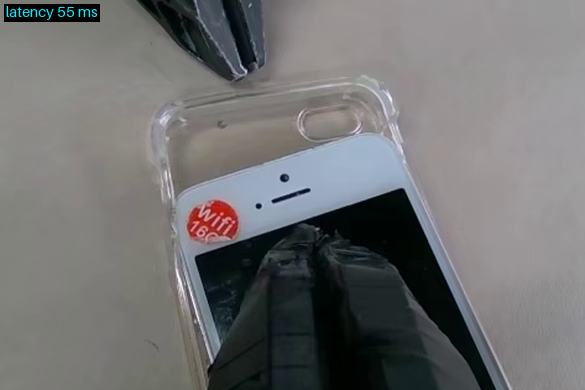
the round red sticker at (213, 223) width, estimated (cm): 1.1
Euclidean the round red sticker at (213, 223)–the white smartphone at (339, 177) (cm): 3.0
